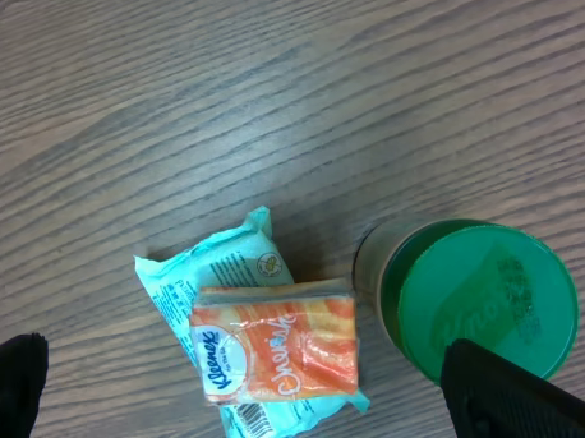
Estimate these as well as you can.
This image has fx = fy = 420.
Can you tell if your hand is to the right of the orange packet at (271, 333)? nope
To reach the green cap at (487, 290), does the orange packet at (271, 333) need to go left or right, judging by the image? right
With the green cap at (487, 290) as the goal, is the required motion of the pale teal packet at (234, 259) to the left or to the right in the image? right
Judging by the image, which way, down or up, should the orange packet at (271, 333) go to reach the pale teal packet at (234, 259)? up
